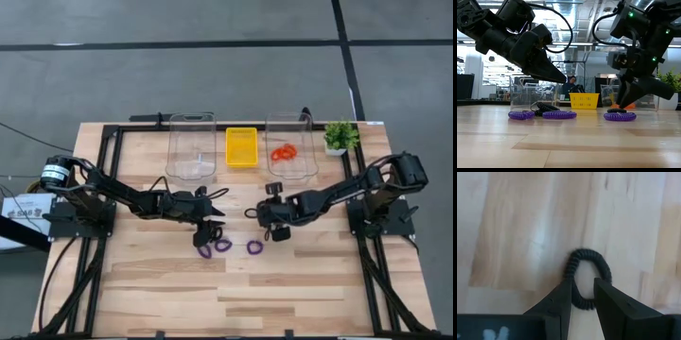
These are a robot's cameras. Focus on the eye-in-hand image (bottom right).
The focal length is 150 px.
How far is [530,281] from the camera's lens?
0.113m

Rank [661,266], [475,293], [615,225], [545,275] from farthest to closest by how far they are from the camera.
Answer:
[661,266]
[615,225]
[545,275]
[475,293]

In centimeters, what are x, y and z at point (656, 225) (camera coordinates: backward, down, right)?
(-17.2, -3.5, 9.9)

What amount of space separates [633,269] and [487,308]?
0.138 m

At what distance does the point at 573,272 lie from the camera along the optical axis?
0.123 metres

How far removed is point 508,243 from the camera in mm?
106

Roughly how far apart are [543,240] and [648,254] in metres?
0.121

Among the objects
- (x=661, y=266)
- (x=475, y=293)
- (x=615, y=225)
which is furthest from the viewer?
(x=661, y=266)

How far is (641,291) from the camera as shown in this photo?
0.164 meters

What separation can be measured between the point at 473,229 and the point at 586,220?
0.086 metres

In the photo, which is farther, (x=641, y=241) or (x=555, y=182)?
(x=641, y=241)

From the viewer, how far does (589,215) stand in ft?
0.440

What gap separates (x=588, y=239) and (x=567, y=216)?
2.8 centimetres

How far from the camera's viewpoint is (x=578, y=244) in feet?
0.425

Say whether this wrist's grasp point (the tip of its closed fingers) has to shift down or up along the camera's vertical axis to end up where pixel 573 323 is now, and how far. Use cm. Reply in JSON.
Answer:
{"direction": "down", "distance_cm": 3.9}

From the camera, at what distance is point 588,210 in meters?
0.134

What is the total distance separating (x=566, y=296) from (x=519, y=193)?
8.1 centimetres

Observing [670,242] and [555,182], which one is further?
[670,242]

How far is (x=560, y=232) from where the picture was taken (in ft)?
0.402

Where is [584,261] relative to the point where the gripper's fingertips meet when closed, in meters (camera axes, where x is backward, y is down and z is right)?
(-0.024, -0.014, 0.003)

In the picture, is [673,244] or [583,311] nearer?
[583,311]

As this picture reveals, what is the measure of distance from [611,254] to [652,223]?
69mm

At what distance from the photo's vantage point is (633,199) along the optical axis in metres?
0.157

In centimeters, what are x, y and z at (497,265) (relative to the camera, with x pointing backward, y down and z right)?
(-10.3, 0.6, -4.9)

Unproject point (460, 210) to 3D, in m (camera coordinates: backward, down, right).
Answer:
(-0.094, -0.028, -0.067)

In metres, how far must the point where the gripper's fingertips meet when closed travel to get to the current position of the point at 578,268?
0.022

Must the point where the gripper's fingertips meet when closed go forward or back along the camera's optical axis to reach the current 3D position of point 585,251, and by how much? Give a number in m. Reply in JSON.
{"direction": "forward", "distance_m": 0.019}
